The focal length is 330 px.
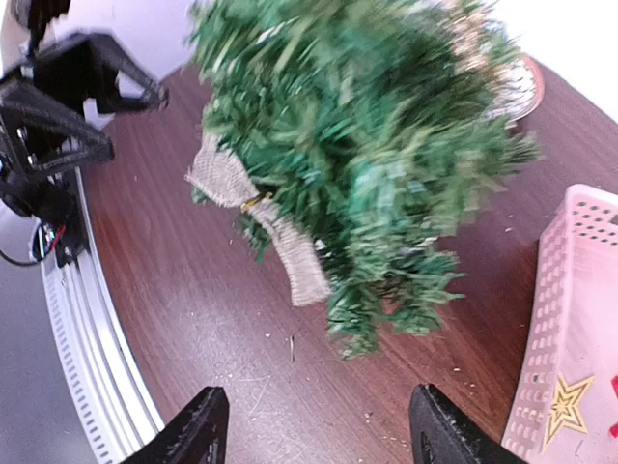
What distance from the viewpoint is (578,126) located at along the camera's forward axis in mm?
329

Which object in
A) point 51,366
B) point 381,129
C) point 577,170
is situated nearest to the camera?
point 381,129

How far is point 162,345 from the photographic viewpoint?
0.32m

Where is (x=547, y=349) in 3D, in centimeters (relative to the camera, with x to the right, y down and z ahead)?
(18.2, 9.3, 19.8)

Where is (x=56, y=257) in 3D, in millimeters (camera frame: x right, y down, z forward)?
(-399, 43, 399)

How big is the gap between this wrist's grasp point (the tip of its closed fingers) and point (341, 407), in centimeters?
20.3

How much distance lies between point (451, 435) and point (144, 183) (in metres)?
0.47

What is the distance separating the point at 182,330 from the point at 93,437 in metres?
0.20

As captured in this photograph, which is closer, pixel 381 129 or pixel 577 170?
pixel 381 129

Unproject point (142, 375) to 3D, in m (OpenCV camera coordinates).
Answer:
(-0.192, 0.163, 0.309)

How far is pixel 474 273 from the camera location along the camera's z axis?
29.0 cm

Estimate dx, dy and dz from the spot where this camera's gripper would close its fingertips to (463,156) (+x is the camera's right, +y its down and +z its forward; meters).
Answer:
(0.053, -0.082, 0.019)

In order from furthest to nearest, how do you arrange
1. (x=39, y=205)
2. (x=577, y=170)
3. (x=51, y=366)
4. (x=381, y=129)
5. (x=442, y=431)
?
(x=39, y=205) → (x=51, y=366) → (x=577, y=170) → (x=381, y=129) → (x=442, y=431)

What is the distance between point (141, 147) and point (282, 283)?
333mm

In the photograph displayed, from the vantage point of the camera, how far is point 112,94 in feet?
0.63

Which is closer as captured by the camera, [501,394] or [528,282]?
[501,394]

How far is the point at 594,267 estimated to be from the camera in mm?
258

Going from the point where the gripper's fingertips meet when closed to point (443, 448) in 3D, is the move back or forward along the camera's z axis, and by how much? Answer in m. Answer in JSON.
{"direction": "back", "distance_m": 0.023}

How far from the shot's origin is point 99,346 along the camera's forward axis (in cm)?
33.2

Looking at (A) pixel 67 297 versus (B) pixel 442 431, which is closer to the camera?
(B) pixel 442 431

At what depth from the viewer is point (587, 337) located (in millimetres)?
234

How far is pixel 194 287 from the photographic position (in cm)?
34.1

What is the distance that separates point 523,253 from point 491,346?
0.10m

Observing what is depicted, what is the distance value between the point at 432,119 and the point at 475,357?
239 millimetres

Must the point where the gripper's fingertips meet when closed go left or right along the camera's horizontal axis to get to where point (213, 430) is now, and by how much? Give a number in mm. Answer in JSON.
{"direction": "left", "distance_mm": 32}

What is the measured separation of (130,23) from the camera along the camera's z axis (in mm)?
458

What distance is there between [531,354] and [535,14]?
491 mm
